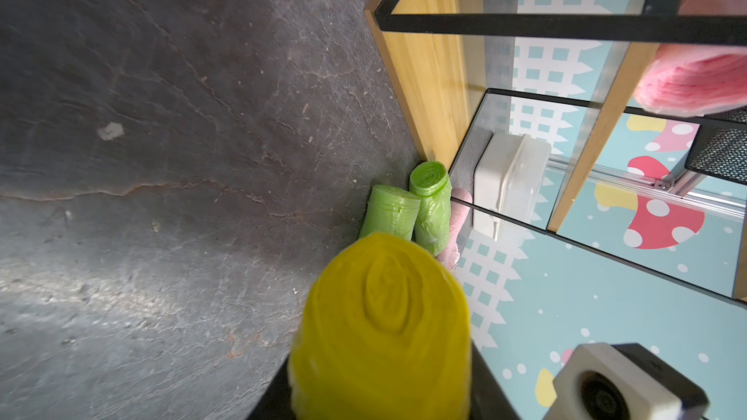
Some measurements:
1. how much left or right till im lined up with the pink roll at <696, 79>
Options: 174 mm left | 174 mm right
174 mm right
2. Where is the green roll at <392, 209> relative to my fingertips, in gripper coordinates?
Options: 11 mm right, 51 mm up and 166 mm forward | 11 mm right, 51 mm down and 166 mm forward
11 mm right, 51 mm down and 166 mm forward
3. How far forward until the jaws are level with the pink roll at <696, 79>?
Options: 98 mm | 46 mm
98 mm
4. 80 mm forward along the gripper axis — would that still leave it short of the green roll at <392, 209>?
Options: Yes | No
Yes
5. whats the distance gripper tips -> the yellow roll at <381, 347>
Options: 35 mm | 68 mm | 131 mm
35 mm
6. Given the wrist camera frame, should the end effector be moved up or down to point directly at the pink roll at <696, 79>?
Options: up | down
up
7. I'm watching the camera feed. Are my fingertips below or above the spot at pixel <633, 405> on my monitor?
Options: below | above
above
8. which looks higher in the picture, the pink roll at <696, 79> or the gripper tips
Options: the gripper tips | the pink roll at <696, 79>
the pink roll at <696, 79>
